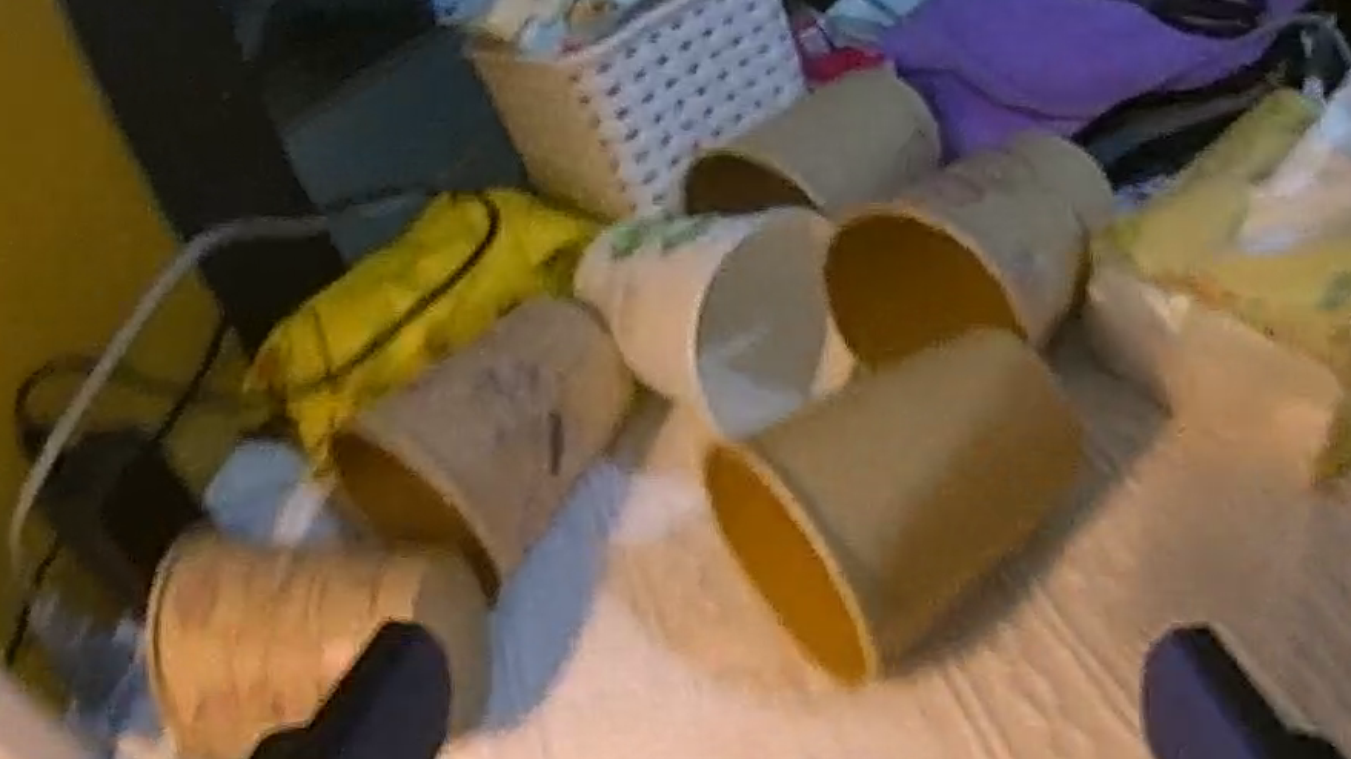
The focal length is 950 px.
<question>Width across the cup at (x=901, y=490), please. Answer in millimeters.</question>
<answer>about 57 millimetres</answer>
<question>longest dimension the cup at (x=901, y=490)
Answer in millimeters.</question>
<answer>about 95 millimetres</answer>
<question>How far is the cup at (x=901, y=490) from where the picture was taken in millimeters?</question>
<answer>about 203 millimetres</answer>
